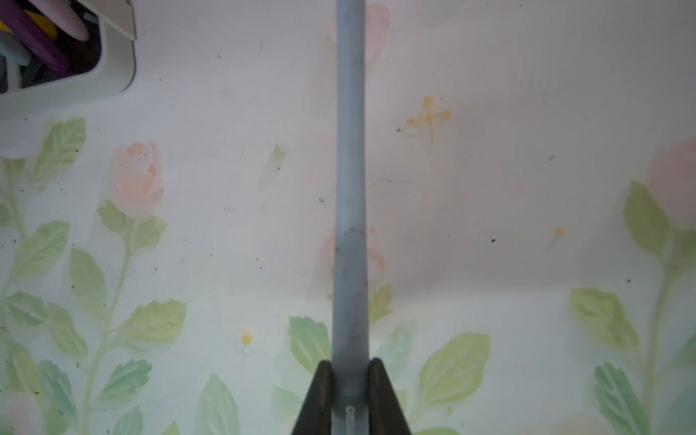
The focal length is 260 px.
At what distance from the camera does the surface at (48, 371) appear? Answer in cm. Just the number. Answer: 18.8
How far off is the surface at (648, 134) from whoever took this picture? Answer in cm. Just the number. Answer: 14.6
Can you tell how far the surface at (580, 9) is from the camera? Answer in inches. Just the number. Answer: 5.9
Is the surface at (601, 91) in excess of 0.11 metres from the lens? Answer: yes
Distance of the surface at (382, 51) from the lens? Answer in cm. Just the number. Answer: 16.2
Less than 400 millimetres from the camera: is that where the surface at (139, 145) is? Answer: yes
